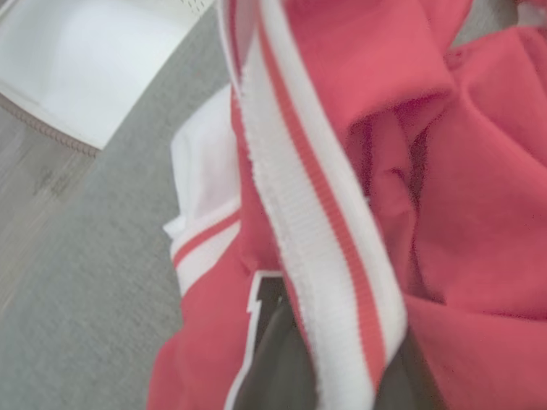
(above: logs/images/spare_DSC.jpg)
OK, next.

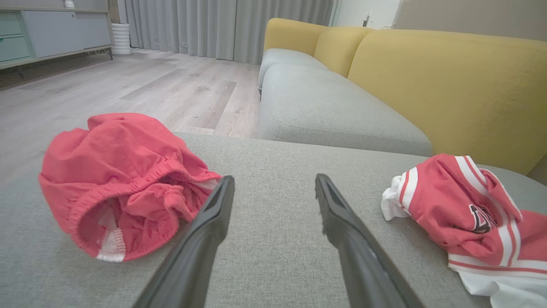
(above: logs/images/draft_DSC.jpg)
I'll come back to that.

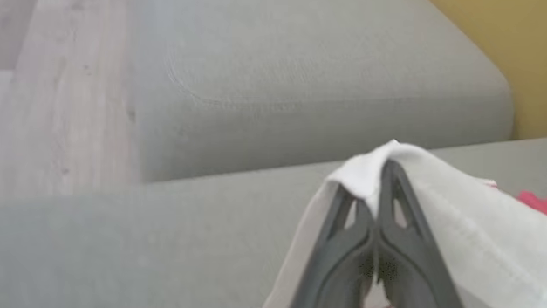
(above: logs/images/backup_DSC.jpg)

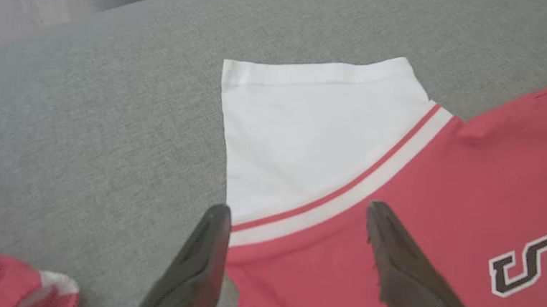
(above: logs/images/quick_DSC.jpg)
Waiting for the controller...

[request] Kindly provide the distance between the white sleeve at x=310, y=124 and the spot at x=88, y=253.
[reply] approx. 152 mm
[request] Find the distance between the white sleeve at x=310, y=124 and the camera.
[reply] approx. 235 mm
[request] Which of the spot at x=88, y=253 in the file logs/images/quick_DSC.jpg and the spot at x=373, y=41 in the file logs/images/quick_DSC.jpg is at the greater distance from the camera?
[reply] the spot at x=373, y=41 in the file logs/images/quick_DSC.jpg
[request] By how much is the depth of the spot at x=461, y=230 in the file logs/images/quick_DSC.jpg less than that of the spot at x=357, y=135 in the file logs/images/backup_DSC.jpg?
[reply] 365 mm
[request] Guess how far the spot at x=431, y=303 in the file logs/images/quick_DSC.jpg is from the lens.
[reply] approx. 65 mm
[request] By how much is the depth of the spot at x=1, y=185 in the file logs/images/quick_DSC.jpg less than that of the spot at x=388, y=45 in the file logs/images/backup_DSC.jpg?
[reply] 415 mm
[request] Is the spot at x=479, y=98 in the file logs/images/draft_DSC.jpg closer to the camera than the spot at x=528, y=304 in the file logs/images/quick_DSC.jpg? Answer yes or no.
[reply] no
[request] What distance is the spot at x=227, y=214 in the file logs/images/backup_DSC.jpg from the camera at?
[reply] approx. 346 mm
